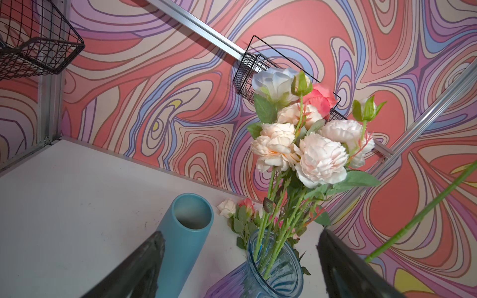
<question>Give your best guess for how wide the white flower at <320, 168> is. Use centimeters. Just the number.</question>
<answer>5.0</answer>
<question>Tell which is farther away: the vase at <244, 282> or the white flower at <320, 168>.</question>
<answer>vase</answer>
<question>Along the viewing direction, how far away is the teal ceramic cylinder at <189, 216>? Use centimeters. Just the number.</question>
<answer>30.2</answer>
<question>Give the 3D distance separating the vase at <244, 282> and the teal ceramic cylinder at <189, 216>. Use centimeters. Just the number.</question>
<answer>13.7</answer>
